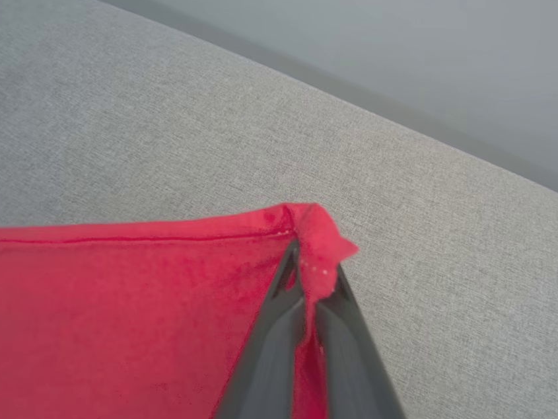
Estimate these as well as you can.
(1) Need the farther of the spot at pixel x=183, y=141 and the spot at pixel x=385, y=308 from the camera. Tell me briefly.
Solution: Farther: the spot at pixel x=183, y=141
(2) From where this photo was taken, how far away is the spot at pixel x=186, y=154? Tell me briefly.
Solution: Approximately 24.8 cm.
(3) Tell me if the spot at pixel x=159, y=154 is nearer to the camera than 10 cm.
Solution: No
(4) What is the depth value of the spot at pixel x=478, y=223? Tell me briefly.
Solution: 24.2 cm from the camera.
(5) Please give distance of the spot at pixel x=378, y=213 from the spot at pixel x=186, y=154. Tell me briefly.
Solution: Around 15.1 cm.
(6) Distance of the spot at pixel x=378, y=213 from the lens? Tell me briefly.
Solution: Roughly 23.9 cm.
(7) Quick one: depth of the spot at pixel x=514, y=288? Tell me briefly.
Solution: That's 22.2 cm.
